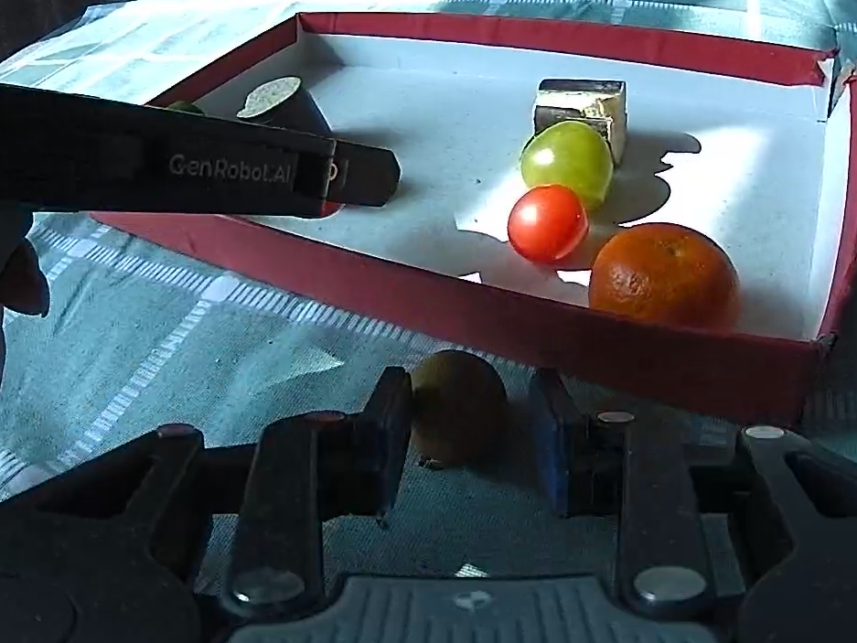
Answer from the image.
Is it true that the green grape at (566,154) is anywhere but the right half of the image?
no

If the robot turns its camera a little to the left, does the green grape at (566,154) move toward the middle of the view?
no

